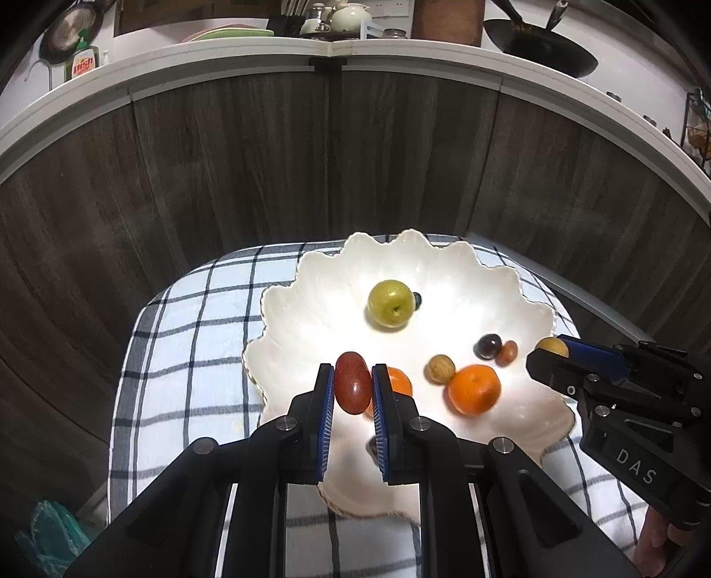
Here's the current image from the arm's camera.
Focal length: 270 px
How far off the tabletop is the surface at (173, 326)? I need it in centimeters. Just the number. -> 0.0
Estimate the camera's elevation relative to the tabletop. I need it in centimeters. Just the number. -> 23.1
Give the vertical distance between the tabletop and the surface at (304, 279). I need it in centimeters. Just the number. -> 5.5
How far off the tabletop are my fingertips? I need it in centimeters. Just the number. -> 11.3
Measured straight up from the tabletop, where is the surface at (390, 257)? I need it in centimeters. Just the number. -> 5.2
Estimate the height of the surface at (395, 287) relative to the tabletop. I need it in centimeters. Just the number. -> 5.5
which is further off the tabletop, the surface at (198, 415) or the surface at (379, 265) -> surface at (379, 265)
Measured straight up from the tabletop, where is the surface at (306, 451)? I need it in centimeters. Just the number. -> 14.8
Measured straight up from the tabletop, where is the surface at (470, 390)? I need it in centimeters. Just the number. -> 4.3
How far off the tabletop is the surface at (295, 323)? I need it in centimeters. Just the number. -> 3.6
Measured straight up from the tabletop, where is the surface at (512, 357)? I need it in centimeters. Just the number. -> 3.2
